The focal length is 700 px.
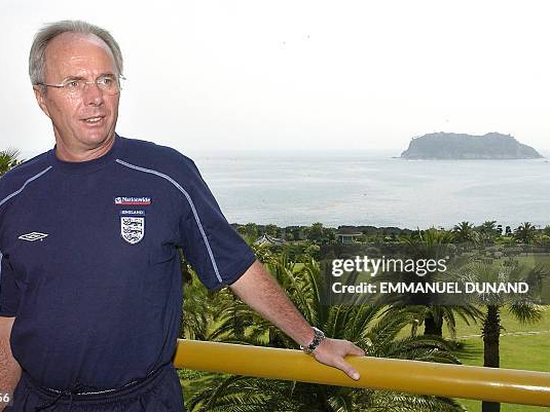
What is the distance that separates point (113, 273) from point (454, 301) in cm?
2230

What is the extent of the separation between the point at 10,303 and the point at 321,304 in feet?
35.2

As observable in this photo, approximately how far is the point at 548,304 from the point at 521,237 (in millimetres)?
18024

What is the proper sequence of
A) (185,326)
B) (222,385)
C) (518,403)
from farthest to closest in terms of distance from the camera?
(185,326), (222,385), (518,403)

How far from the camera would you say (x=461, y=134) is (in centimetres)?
7993

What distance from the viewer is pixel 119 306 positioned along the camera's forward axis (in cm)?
137

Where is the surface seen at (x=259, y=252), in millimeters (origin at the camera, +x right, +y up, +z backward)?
(-445, -1333, -20245)

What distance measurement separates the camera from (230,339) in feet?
37.3

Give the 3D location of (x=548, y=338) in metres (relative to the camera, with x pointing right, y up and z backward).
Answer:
(20.47, -9.93, -53.01)

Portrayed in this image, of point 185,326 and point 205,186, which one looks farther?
point 185,326

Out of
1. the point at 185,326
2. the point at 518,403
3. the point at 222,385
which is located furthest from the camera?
the point at 185,326

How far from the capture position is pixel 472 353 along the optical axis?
4305 cm

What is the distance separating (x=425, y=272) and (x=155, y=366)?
78.5ft

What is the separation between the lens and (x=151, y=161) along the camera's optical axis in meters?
1.42

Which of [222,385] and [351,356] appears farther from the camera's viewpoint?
[222,385]

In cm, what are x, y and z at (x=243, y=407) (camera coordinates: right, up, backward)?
(-48, -305, -1065)

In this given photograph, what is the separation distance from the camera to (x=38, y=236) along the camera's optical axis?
54.5 inches

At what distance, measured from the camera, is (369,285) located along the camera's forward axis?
14989 millimetres

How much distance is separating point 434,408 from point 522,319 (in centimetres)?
1645

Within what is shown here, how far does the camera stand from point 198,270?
4.92ft

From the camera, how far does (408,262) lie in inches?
1121

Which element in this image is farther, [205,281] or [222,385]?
[222,385]

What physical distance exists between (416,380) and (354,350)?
155 mm
